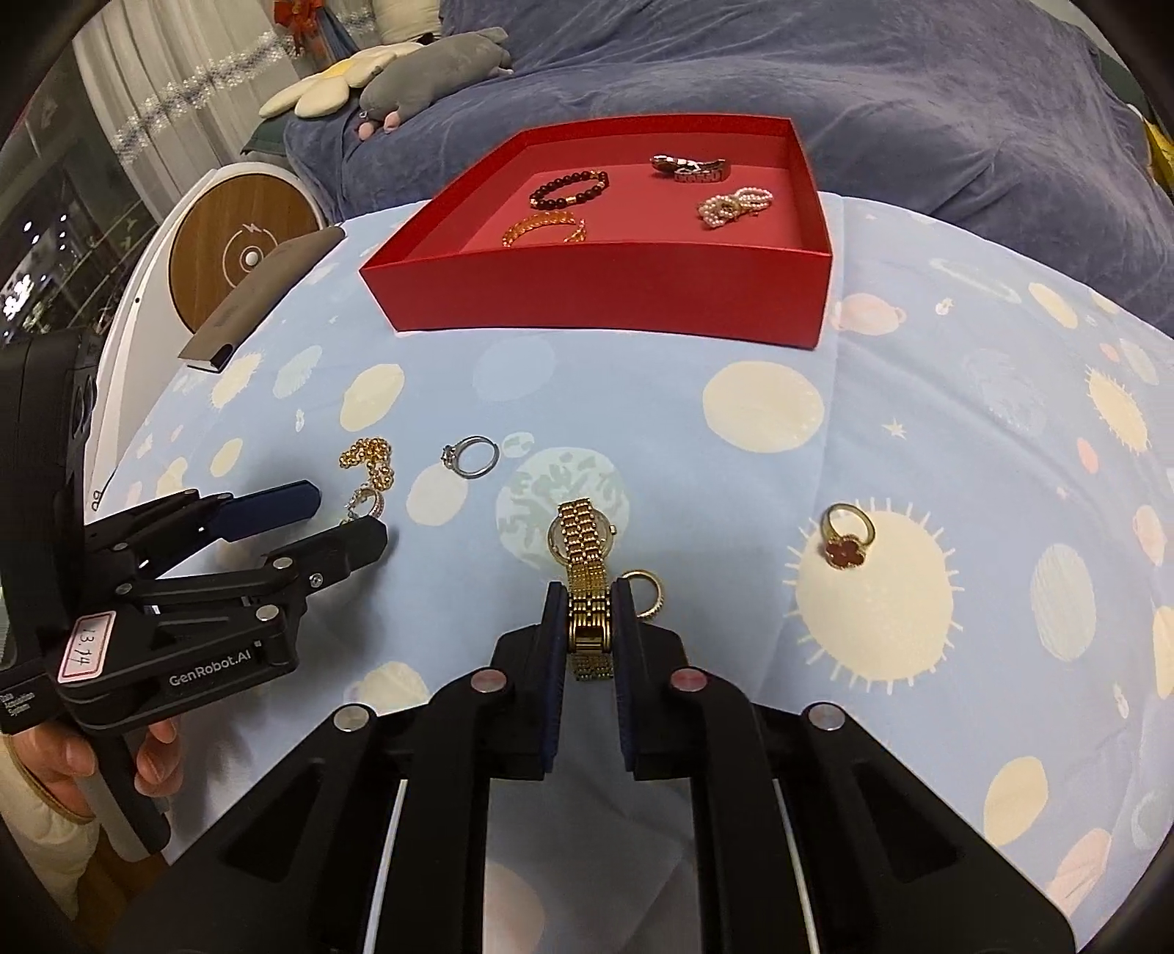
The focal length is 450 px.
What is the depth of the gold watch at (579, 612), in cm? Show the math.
True span ≈ 5.7 cm
Endpoints: (578, 679), (582, 498)
Span in the image = √((582 − 578)² + (679 − 498)²) = 181 px
Distance from the camera = focal length × true span ÷ span in the image = 450 × 5.7 ÷ 181 = 14.2 cm
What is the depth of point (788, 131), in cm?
25.0
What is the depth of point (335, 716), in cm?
6.3
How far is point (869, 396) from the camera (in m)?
0.162
